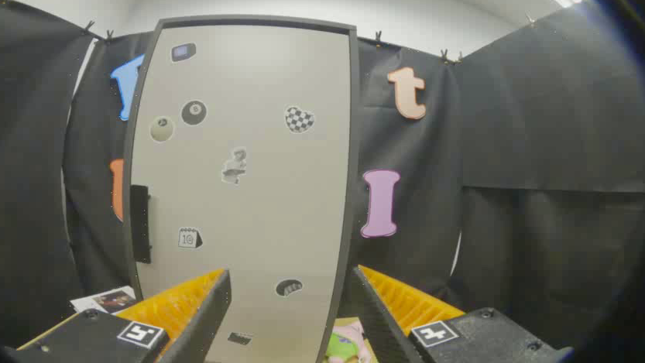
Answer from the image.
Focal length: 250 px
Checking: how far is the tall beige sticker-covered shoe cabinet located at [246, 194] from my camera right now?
37.2 cm

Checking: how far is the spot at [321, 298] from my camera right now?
40.3 cm

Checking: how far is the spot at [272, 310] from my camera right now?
38.2 cm

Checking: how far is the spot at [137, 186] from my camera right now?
32.0 cm

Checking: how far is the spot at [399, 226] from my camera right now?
119.6 cm

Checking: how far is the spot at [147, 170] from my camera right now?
32.8 cm

